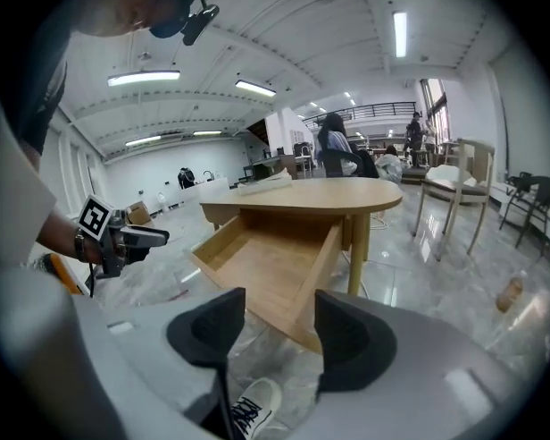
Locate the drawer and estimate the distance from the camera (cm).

(268, 258), 34.2 cm

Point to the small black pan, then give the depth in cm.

Not found

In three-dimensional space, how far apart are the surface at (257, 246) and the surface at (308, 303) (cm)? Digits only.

25.3

